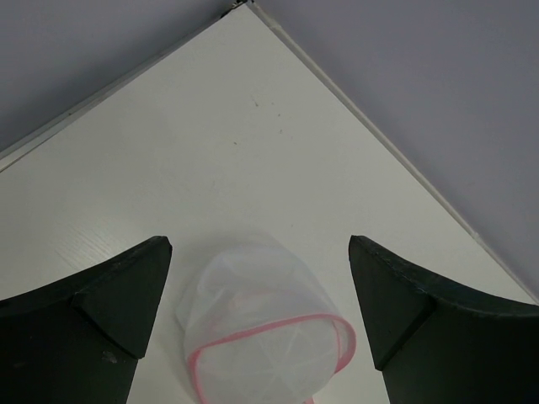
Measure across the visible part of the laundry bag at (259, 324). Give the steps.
Real span ≈ 17.3 cm
Edge pixels: (182, 324), (349, 324)
Span in pixels = 349 - 182 = 167 px
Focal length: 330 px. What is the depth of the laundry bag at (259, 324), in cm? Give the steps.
Distance from the camera = focal length * real span / span in pixels = 330 * 17.3 / 167 = 34.2 cm
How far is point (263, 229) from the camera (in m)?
0.431
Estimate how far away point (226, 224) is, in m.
0.411
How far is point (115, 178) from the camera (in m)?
0.369
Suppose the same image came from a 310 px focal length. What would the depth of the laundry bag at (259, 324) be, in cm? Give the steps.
Distance from the camera = focal length * real span / span in pixels = 310 * 17.3 / 167 = 32.1 cm
